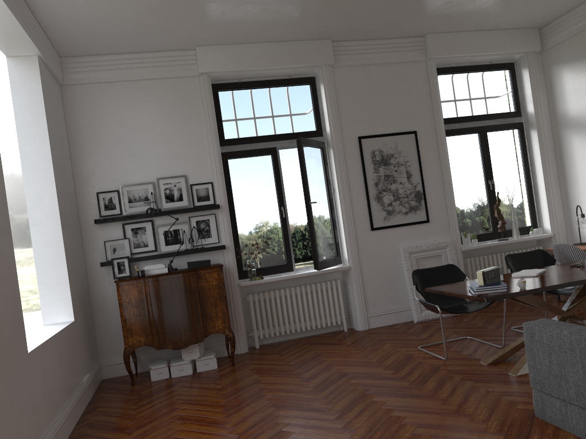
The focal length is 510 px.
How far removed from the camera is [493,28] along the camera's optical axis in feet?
24.2

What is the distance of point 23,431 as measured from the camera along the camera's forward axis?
10.9 feet

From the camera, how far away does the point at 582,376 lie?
2988mm

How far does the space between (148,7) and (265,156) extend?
8.10ft

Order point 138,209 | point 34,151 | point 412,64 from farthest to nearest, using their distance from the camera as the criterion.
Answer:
point 412,64
point 138,209
point 34,151

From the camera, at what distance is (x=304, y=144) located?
6646mm

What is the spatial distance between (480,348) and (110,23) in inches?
207

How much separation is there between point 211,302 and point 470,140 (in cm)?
466

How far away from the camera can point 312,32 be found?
6572 millimetres

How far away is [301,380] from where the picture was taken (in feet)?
16.5

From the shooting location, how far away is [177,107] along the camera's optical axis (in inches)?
257

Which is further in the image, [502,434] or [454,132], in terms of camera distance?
[454,132]

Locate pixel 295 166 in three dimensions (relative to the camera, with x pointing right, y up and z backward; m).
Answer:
(0.04, 1.30, -10.29)

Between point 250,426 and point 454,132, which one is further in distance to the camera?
point 454,132

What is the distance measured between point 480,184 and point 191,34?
4.72 m

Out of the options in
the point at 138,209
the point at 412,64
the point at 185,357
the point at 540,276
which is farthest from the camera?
the point at 412,64

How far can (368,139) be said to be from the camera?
7076 mm

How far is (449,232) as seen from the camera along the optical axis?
7.31 m

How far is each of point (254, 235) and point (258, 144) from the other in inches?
49.6

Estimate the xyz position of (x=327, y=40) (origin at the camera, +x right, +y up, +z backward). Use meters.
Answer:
(0.47, 2.57, -6.85)

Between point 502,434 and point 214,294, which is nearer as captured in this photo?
point 502,434

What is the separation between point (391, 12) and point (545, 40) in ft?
9.46

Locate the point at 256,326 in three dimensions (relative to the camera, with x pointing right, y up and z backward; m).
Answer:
(-0.49, -1.28, -6.78)
